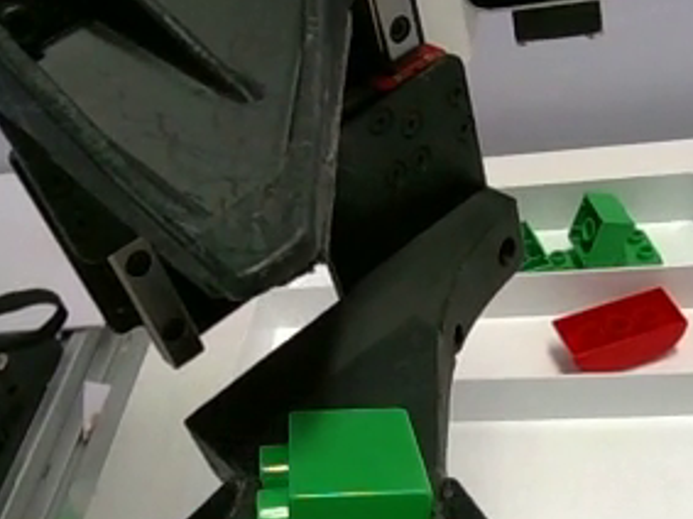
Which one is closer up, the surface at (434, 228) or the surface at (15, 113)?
the surface at (15, 113)
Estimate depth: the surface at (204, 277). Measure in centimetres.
12 cm
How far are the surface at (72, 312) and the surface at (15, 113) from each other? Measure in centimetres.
52 cm
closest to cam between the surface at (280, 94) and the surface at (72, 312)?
the surface at (280, 94)
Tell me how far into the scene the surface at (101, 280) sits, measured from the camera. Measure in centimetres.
21 cm
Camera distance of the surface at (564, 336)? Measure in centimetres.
50 cm
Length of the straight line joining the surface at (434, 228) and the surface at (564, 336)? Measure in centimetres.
28 cm
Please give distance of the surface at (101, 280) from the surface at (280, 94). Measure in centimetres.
8 cm
